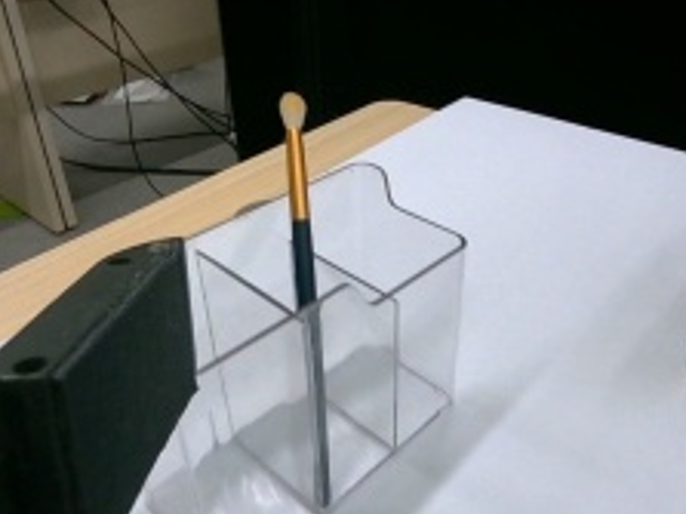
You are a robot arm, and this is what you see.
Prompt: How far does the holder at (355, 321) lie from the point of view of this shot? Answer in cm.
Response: 22.6 cm from the camera.

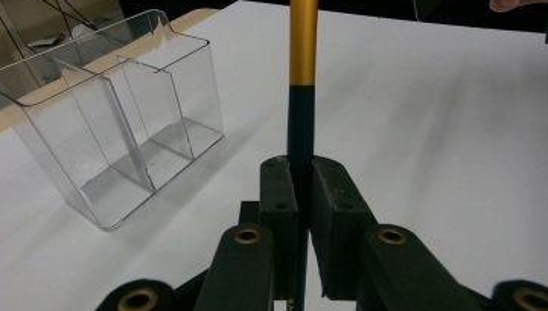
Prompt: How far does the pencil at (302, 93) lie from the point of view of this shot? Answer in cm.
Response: 8.3 cm from the camera.

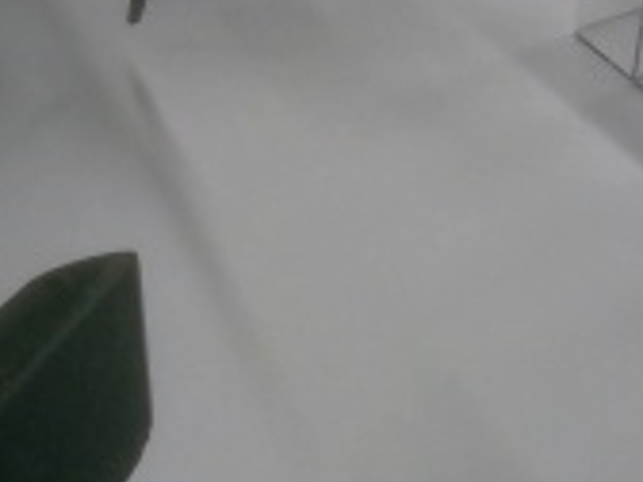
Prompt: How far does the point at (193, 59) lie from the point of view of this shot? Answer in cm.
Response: 34.0 cm from the camera.

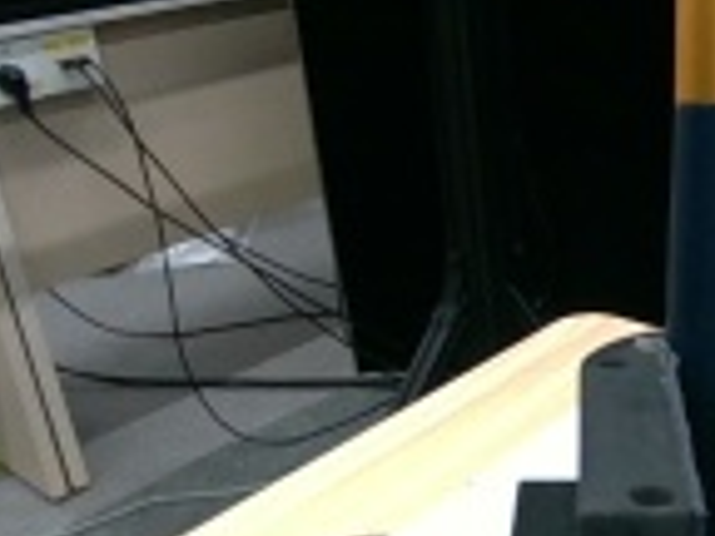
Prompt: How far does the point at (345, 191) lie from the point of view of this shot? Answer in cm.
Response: 147.2 cm from the camera.

